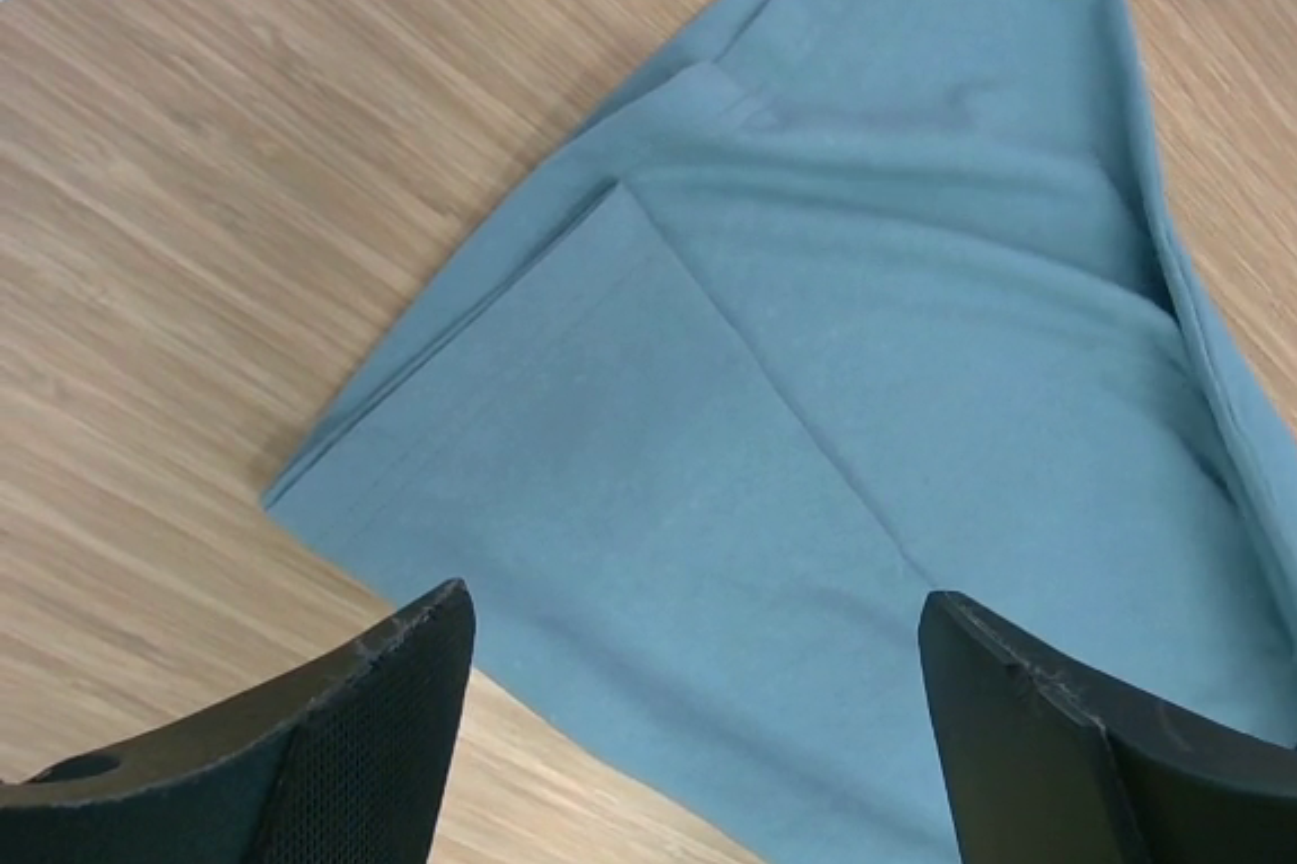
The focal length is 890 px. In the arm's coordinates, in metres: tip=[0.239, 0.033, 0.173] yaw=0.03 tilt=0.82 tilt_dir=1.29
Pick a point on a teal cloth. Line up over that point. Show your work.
Teal cloth: at (844, 330)
Going straight down, the gripper lands at: (558, 498)
Offset right in the image ≈ 0.106 m
Offset up in the image ≈ 0.059 m
Image right, in the arm's axes = (cos(yaw), sin(yaw)) = (cos(0.03), sin(0.03)) = (1.000, 0.030)
Image up, in the arm's axes = (-sin(yaw), cos(yaw)) = (-0.030, 1.000)
Move = offset right × image right + offset up × image up = 0.106 × (1.000, 0.030) + 0.059 × (-0.030, 1.000) = (0.104, 0.062) m
Goal = tip + move = (0.239, 0.033) + (0.104, 0.062) = (0.343, 0.095) m
Distance to move = √(0.104² + 0.062²) = 0.121 m
Lined up already (within 0.02 m)? 0.121 ≥ 0.02, so no
